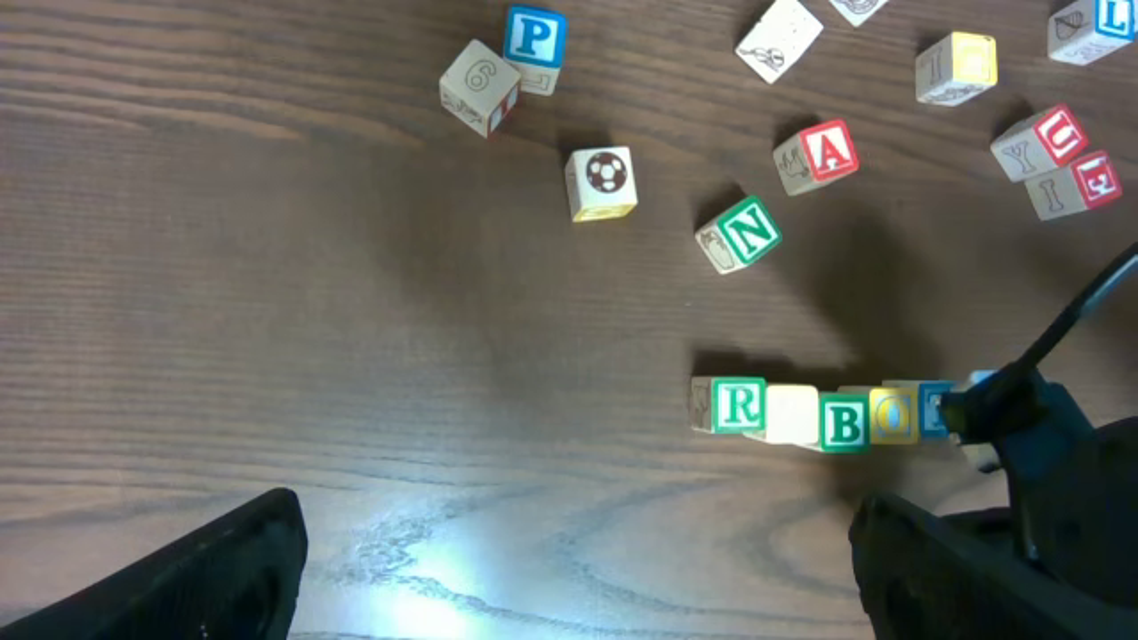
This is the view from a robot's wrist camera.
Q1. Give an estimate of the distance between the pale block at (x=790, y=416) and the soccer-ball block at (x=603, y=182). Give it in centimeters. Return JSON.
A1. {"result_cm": 15.5}

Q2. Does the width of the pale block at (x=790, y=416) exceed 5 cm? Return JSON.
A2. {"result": false}

